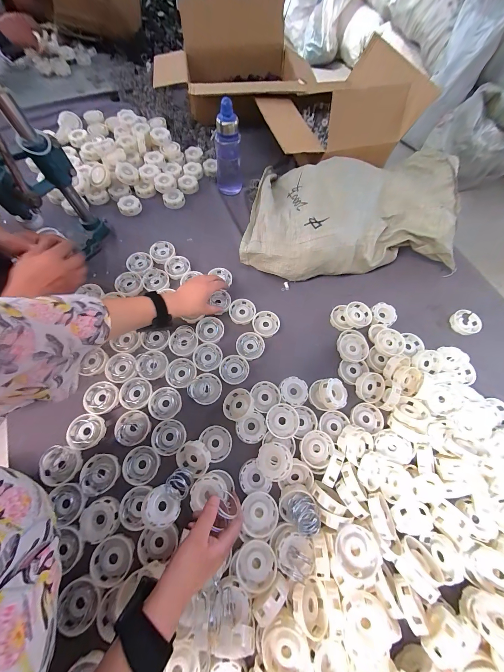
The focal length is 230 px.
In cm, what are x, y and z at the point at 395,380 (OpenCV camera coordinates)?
(28.5, 8.8, 46.4)

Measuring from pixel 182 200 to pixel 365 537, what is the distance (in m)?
0.850

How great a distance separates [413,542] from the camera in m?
0.382

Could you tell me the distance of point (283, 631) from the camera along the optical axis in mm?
312

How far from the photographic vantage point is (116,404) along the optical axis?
1.516 ft

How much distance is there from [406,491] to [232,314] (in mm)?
458

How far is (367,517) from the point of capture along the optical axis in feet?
1.224

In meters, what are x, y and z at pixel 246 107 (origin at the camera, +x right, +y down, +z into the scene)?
(-0.016, -0.678, 0.693)

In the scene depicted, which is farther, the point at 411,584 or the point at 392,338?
the point at 392,338

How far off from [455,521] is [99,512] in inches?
22.82

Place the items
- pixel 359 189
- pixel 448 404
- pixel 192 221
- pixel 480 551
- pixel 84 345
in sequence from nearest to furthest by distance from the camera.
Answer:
pixel 84 345
pixel 480 551
pixel 448 404
pixel 359 189
pixel 192 221

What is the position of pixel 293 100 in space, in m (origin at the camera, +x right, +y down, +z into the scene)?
(0.125, -0.700, 0.696)

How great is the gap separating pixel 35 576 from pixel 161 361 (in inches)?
13.44

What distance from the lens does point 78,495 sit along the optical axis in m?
0.403

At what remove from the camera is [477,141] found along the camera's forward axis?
1.390 metres

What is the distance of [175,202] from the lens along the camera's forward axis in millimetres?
669

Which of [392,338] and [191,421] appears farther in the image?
[392,338]

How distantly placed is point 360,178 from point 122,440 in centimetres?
78.1

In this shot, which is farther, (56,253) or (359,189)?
(359,189)

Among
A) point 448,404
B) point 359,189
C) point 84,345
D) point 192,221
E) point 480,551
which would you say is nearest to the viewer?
point 84,345

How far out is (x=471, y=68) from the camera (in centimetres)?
139.0

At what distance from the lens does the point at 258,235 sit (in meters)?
0.540

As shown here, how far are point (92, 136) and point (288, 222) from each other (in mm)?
724
